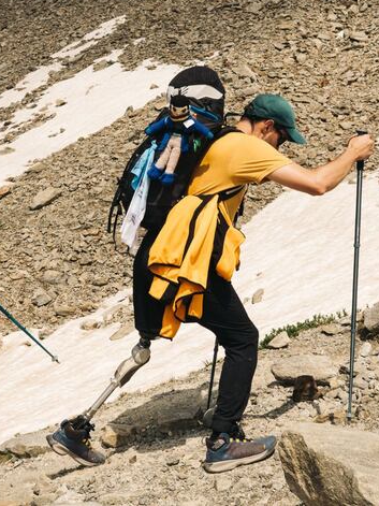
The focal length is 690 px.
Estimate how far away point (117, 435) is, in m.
6.980
